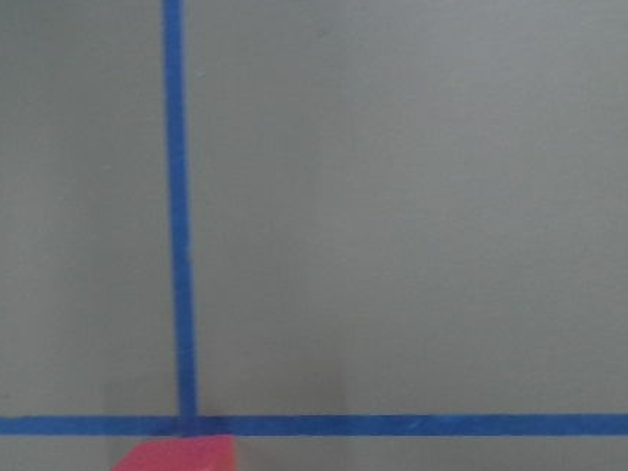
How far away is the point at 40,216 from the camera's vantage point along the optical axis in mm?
342

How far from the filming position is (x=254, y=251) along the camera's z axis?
33.1 centimetres

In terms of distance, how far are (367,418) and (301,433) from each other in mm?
33

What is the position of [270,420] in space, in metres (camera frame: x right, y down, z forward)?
(-0.021, 0.090, 0.333)

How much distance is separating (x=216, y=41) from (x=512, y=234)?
17.0 cm

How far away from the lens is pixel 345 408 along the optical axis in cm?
32.9

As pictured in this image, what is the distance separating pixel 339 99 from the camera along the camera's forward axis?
326 mm

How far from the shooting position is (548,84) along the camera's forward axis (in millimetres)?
317

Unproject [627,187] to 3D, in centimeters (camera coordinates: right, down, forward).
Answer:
(14.2, -2.2, 31.5)

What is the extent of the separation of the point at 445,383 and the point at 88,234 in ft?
0.62

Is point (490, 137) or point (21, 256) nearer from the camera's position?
point (490, 137)

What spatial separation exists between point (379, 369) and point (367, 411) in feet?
0.07

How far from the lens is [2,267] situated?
34.5 centimetres

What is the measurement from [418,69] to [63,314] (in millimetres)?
215

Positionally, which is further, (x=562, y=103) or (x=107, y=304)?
(x=107, y=304)

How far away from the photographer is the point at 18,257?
13.53 inches

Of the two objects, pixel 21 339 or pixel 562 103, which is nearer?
pixel 562 103

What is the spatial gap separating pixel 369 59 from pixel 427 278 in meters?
0.11

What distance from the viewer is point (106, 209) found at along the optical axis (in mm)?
338

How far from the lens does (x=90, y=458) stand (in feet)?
1.12

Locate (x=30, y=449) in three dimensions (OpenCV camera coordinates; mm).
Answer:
(-147, 111, 346)
